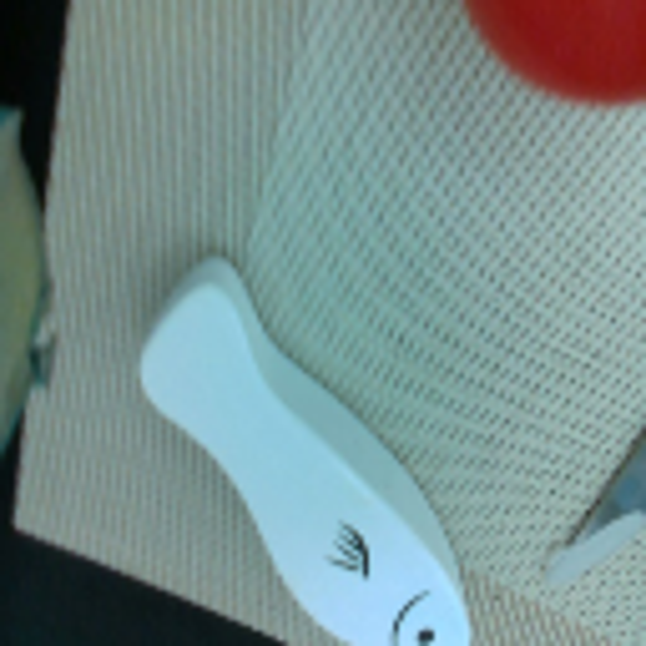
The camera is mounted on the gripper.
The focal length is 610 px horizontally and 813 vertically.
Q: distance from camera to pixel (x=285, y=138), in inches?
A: 5.1 in
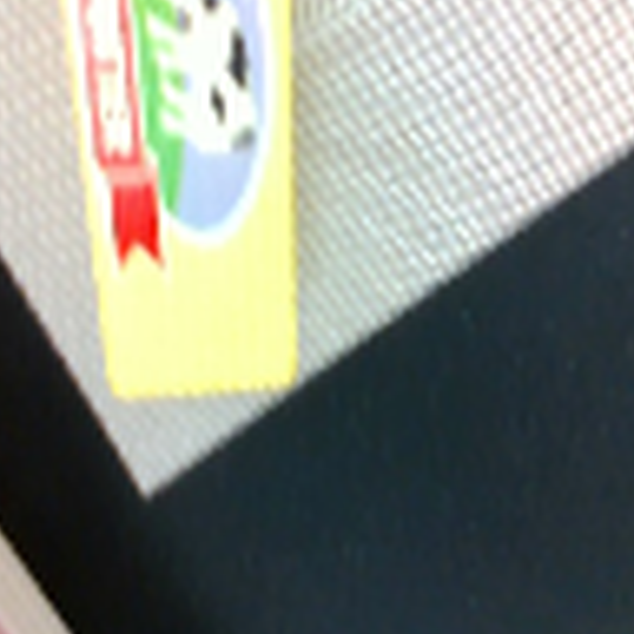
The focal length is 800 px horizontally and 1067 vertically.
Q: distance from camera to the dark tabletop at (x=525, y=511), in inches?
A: 6.7 in
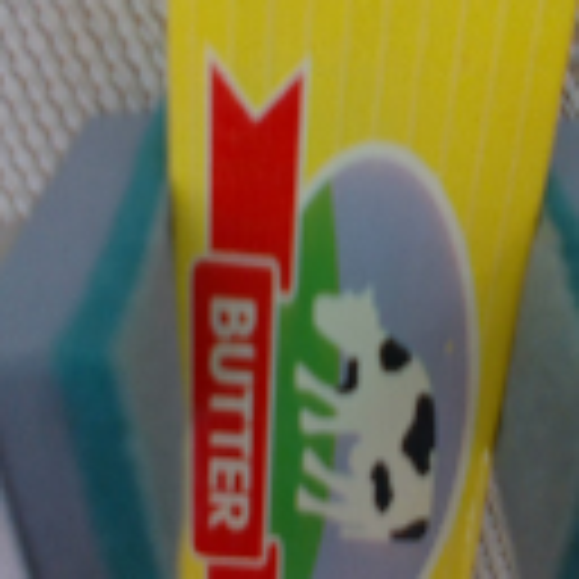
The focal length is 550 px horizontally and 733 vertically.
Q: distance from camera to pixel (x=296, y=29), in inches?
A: 2.2 in
